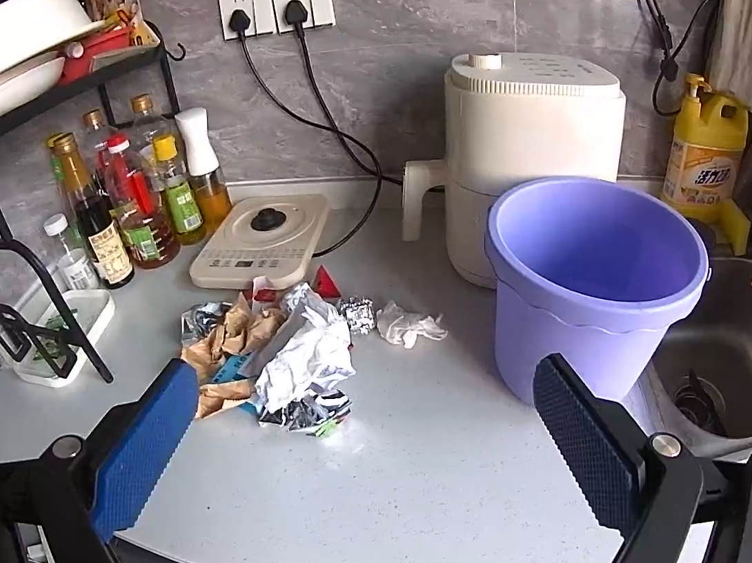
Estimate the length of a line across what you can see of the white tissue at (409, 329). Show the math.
Real size ~ 7.2 cm
Edges: (377, 316), (437, 340)
Size in the image = sqrt((437 - 377)**2 + (340 - 316)**2) = 65 px
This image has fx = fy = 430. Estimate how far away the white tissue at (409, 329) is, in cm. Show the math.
Depth = focal length * real size / size in the image = 430 * 7.2 / 65 = 47.6 cm
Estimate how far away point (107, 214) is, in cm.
55.2
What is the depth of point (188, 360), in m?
0.41
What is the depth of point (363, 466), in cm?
33.1
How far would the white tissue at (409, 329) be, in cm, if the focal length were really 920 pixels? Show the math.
Depth = focal length * real size / size in the image = 920 * 7.2 / 65 = 101.9 cm
